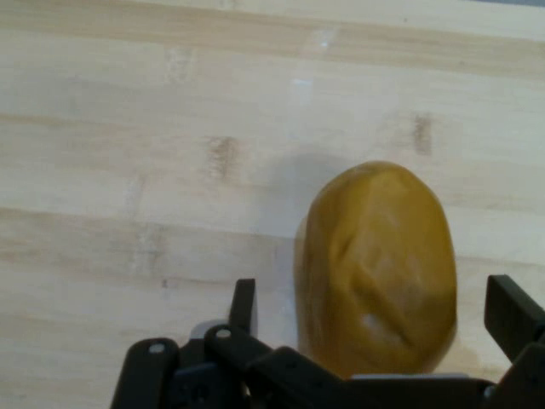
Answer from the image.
How far do you reckon the surface at [8, 266] is from the potato at pixel [375, 264] (cm)? Use a full sentence. -> The distance separating the surface at [8, 266] and the potato at pixel [375, 264] is roughly 16.5 cm.
How far do you reckon the surface at [81, 83] is from the surface at [307, 224] (cm)? Use a full sentence. -> The distance separating the surface at [81, 83] and the surface at [307, 224] is roughly 14.3 cm.
How far do you reckon the surface at [412, 184] is from the surface at [167, 111] (cm)? Use a full sentence. -> The distance separating the surface at [412, 184] and the surface at [167, 111] is roughly 13.2 cm.
How far do you reckon the surface at [414, 252] is from the surface at [382, 296] (cm)? Use a full sentence. -> The distance separating the surface at [414, 252] and the surface at [382, 296] is roughly 1.9 cm.
What's the range from the camera to the potato at pixel [375, 264] (cm)? Use a full sentence. -> The potato at pixel [375, 264] lies at roughly 17.9 cm from the camera.
What's the camera's distance to the surface at [167, 111] (cm)? Use a full sentence. -> The z-distance from the camera to the surface at [167, 111] is 26.0 cm.
